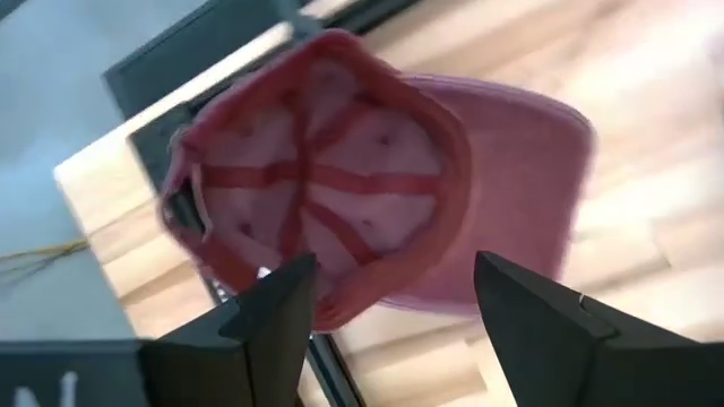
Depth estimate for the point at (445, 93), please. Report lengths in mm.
Depth: 226 millimetres.

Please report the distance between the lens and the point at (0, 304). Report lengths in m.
About 1.532 metres from the camera.

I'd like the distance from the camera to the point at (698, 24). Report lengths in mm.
Somewhere near 241 millimetres.

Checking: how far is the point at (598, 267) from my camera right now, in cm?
Close to 27.3 centimetres.

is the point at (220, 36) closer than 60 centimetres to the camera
yes

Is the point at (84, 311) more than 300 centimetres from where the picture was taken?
no

